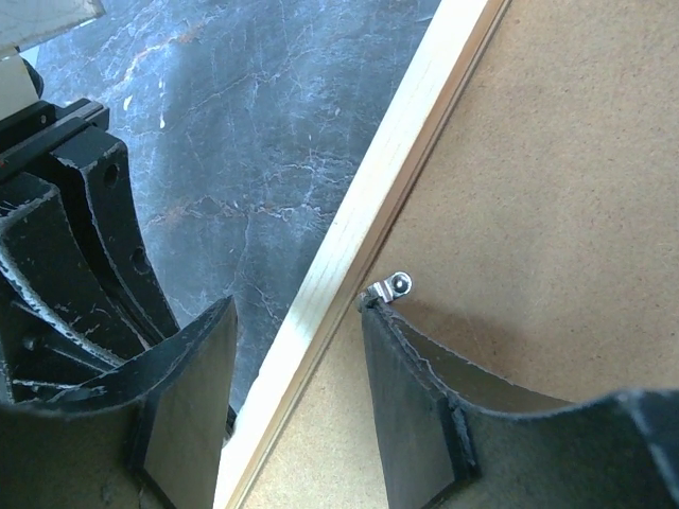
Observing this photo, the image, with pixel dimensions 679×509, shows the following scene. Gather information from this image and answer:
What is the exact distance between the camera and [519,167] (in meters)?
0.140

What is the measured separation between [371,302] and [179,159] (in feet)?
0.506

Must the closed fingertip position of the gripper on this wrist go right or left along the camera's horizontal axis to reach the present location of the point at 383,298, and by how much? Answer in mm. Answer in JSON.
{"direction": "right", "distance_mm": 28}

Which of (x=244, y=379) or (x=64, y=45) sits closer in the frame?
(x=244, y=379)

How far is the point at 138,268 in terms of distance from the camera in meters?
0.150

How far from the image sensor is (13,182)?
0.108 metres

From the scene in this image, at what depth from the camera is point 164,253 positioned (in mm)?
246

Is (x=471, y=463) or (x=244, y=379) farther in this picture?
(x=244, y=379)

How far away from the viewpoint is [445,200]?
0.152m

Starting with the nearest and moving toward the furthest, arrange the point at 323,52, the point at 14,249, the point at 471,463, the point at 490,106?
the point at 471,463, the point at 14,249, the point at 490,106, the point at 323,52

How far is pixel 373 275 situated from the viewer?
0.542ft

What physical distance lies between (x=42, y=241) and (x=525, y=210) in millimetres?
133

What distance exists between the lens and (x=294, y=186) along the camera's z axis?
0.633 feet

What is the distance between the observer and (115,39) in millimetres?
296

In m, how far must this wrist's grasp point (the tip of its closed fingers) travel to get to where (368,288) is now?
0.027

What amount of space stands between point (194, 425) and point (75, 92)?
33.1 cm

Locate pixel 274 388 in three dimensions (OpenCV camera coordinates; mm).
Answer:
(-25, 51, 172)

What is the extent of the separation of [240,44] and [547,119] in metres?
0.150

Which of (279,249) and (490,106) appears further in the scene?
(279,249)

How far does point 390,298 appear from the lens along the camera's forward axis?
0.520 feet

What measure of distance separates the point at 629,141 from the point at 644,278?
35 millimetres

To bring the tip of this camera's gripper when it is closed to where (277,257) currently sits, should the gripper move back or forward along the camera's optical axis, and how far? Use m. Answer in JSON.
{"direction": "forward", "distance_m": 0.047}

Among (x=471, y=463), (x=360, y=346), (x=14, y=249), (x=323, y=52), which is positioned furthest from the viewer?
(x=323, y=52)

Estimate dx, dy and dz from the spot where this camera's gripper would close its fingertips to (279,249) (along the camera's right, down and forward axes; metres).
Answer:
(-0.013, -0.019, 0.047)

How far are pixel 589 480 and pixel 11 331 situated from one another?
0.148 meters

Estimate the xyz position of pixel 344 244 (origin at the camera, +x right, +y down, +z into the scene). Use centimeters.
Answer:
(0.1, -0.3, 15.8)

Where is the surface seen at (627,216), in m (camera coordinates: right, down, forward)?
(0.074, -0.010, 0.123)
